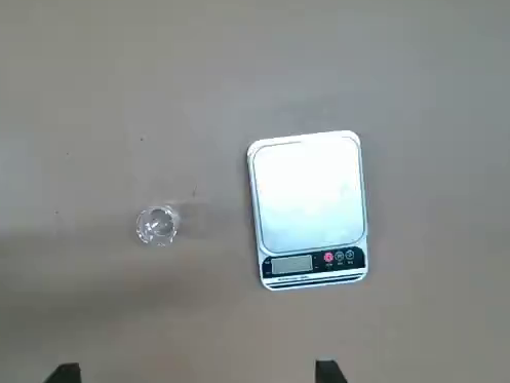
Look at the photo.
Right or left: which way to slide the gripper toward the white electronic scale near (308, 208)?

right

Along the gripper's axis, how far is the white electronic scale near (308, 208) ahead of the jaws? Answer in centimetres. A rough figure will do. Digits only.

37

